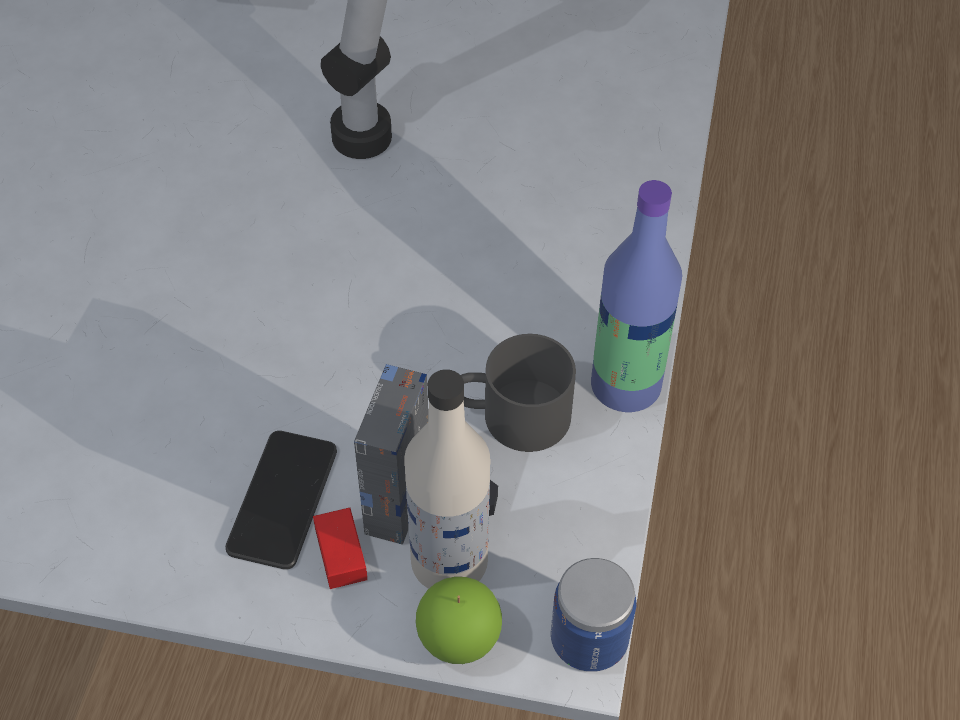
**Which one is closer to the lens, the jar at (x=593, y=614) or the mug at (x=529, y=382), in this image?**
Of the jar at (x=593, y=614) and the mug at (x=529, y=382), nearest the camera position is the jar.

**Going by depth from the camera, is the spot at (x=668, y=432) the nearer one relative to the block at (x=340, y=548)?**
no

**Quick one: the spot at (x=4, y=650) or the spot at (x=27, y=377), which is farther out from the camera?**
As for the spot at (x=27, y=377) and the spot at (x=4, y=650), the farther away is the spot at (x=4, y=650).

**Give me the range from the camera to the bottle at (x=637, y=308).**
From where the picture was taken, the bottle at (x=637, y=308) is about 1.42m away.

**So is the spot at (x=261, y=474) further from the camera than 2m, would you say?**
no

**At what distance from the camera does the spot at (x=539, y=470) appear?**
The camera's distance to the spot at (x=539, y=470) comes out to 1.52m.

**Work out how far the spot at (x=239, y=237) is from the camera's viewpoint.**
From the viewpoint of this photo, the spot at (x=239, y=237) is 1.70m away.

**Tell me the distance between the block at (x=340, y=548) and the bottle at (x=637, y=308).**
The vector from the block at (x=340, y=548) to the bottle at (x=637, y=308) has a length of 0.37m.

